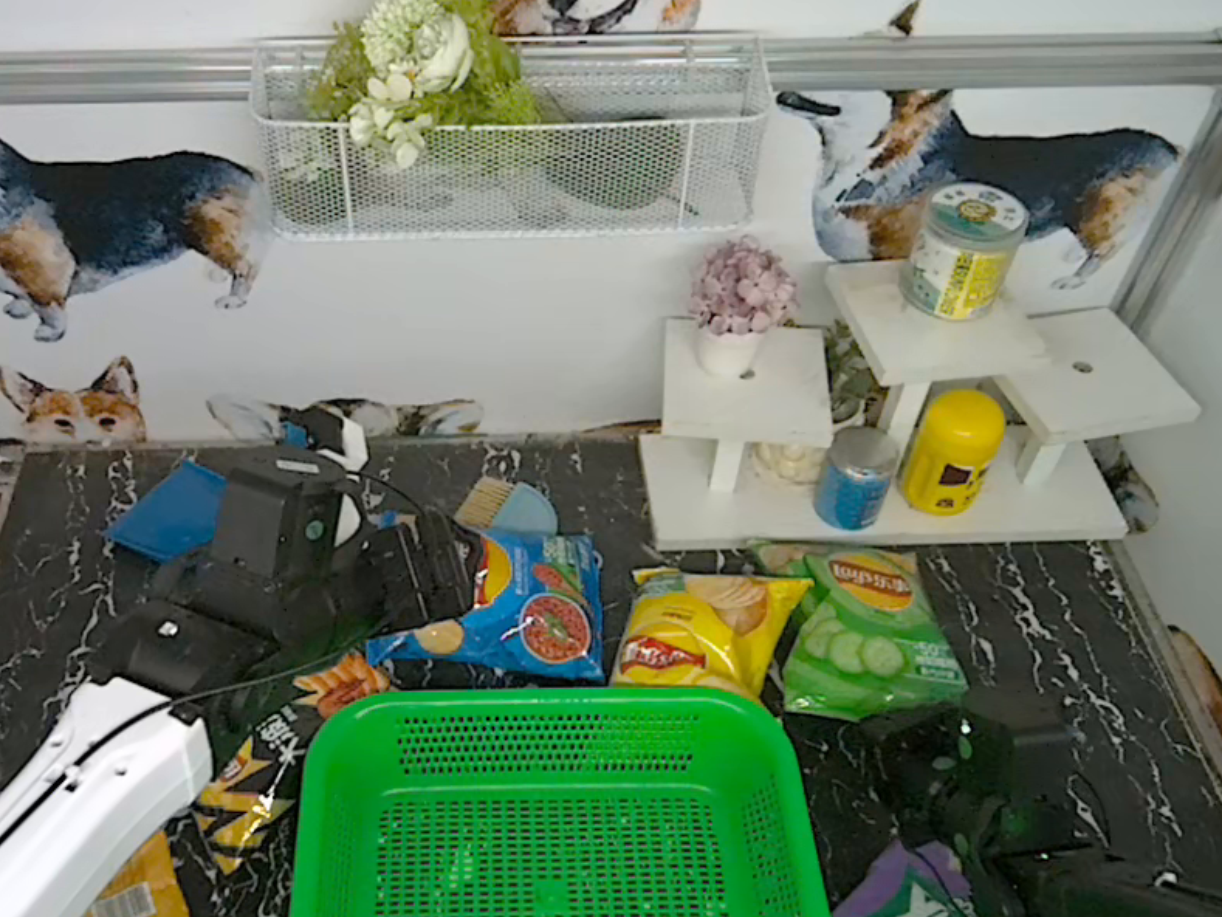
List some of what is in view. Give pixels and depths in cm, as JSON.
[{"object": "green and white artificial plant", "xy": [426, 56], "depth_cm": 79.3}, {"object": "yellow canister", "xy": [953, 446], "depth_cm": 108.5}, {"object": "blue glitter can", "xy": [855, 477], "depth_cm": 109.7}, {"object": "pink flower in white pot", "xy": [739, 288], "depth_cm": 99.8}, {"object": "white tiered display shelf", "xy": [874, 422], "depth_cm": 114.5}]
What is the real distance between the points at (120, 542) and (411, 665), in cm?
33.0
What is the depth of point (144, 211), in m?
1.059
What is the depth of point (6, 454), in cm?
125.9
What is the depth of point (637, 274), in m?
1.121
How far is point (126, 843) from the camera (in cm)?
51.9
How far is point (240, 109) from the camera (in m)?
0.938
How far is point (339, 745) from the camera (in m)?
0.921
